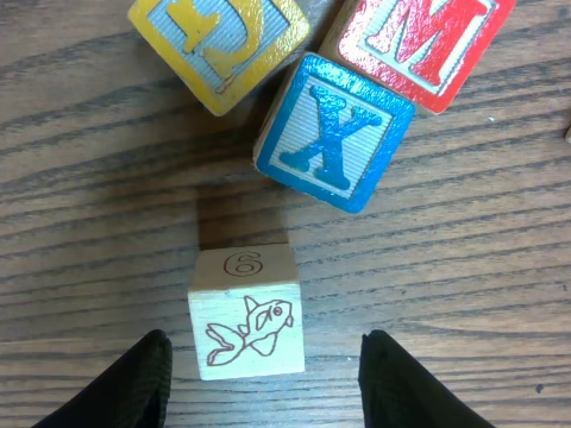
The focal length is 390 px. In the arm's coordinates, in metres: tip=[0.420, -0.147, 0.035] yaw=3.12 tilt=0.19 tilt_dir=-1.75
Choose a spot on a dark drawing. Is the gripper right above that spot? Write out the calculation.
Dark drawing: at (269, 315)
Where the gripper would land: (257, 326)
Error right in the picture ≈ 0.003 m
Error up in the picture ≈ 0.003 m
Picture right, in the arm's axes = (cos(yaw), sin(yaw)) = (cos(3.12), sin(3.12)) = (-1.000, 0.022)
Picture up, in the arm's axes = (-sin(yaw), cos(yaw)) = (-0.022, -1.000)
Move = error right · picture right + error up · picture up = 0.003 · (-1.000, 0.022) + 0.003 · (-0.022, -1.000) = (-0.003, -0.003) m
Target = tip + move = (0.420, -0.147) + (-0.003, -0.003) = (0.417, -0.150) m
Distance to move = √((-0.003)² + (-0.003)²) = 0.004 m
Lined up (within 0.02 m)? 0.004 < 0.02, so yes
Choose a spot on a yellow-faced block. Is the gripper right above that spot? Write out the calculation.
Yellow-faced block: at (221, 41)
Where the gripper would land: (257, 326)
Error right in the picture ≈ -0.009 m
Error up in the picture ≈ 0.072 m
Picture right, in the arm's axes = (cos(yaw), sin(yaw)) = (cos(3.12), sin(3.12)) = (-1.000, 0.022)
Picture up, in the arm's axes = (-sin(yaw), cos(yaw)) = (-0.022, -1.000)
Move = error right · picture right + error up · picture up = -0.009 · (-1.000, 0.022) + 0.072 · (-0.022, -1.000) = (0.007, -0.072) m
Target = tip + move = (0.420, -0.147) + (0.007, -0.072) = (0.427, -0.219) m
Distance to move = √(0.007² + (-0.072)²) = 0.072 m
Lined up (within 0.02 m)? 0.072 ≥ 0.02, so no
